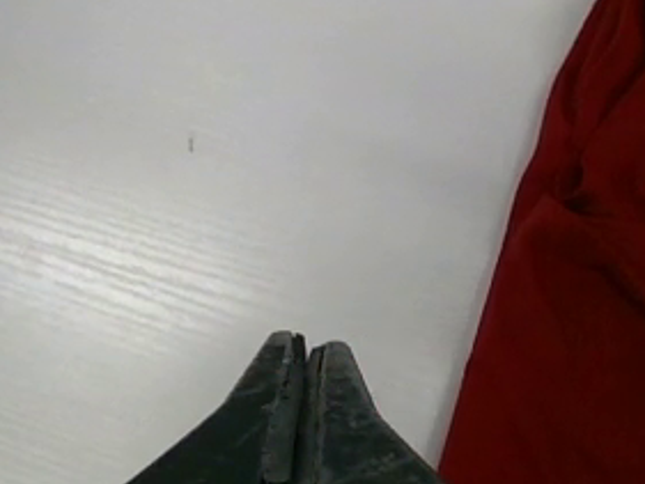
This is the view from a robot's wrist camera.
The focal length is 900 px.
Query: Give a pixel on the desk, and its distance along the optical axis in mm.
Result: (24, 221), 396 mm
